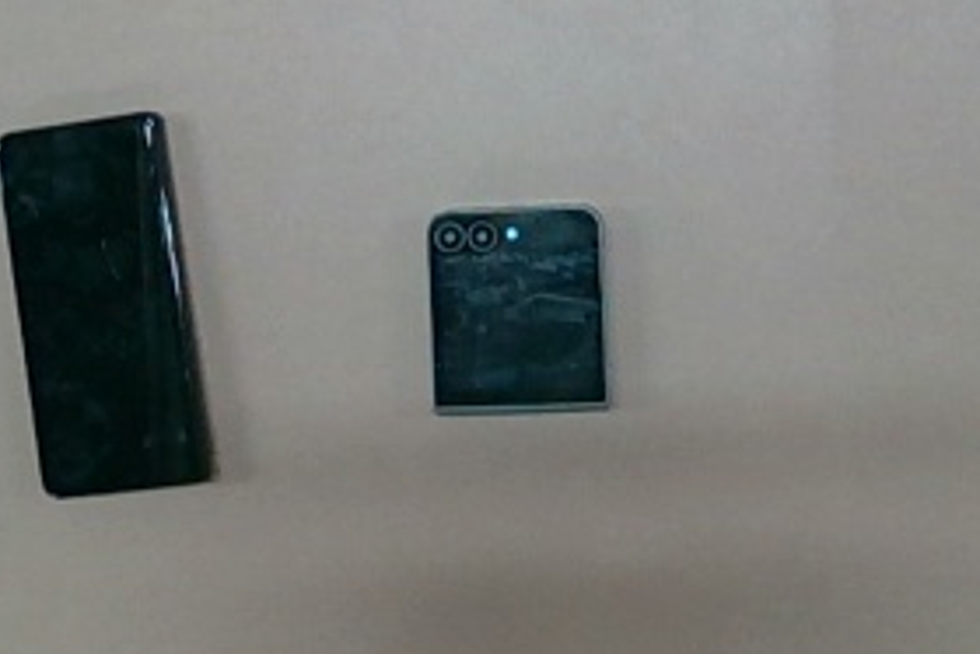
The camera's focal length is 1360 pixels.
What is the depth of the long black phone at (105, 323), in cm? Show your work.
Physical size: about 15.6 cm
Edge pixels: (77, 125), (130, 489)
Size in pixels = sqrt((130 - 77)^2 + (489 - 125)^2) = 368 px
Depth = focal length * physical size / size in pixels = 1360 * 15.6 / 368 = 57.7 cm
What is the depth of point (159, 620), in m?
0.584
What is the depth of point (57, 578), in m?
0.586
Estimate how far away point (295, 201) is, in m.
0.568
